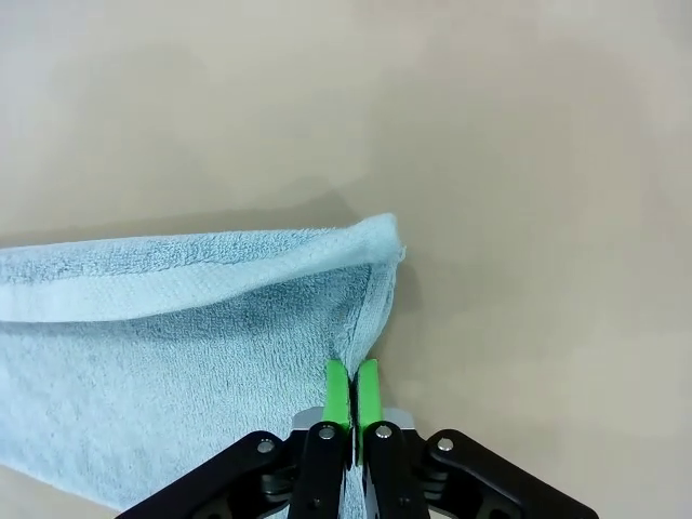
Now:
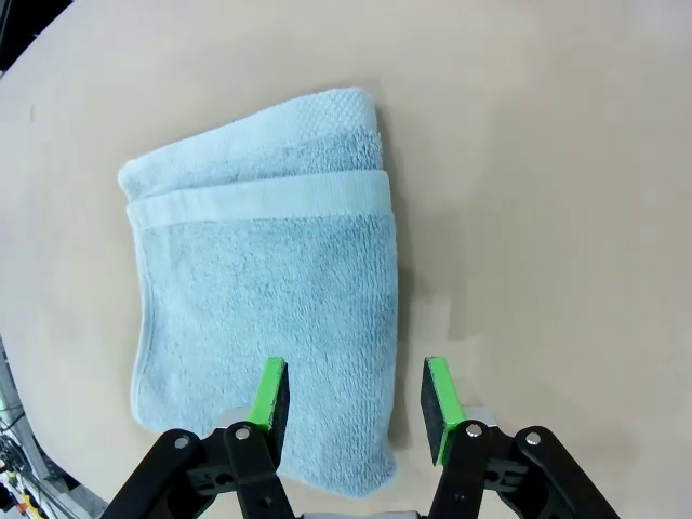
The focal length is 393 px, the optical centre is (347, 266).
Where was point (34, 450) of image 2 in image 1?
out of view
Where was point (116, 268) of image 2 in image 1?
out of view
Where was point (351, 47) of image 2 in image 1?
[52, 121]
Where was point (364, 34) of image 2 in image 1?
[60, 107]
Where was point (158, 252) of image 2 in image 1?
out of view
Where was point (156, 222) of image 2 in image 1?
out of view
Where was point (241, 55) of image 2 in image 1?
out of view
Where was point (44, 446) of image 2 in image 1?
out of view
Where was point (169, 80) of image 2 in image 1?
out of view
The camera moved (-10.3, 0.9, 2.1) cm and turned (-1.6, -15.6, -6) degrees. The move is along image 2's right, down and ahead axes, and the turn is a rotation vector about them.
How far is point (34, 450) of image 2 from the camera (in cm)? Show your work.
In image 1: out of view, so can't triangulate
Depth by eye ≈ 102.4 cm
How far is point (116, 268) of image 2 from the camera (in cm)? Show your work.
In image 1: out of view, so can't triangulate
Depth by eye ≈ 26.8 cm
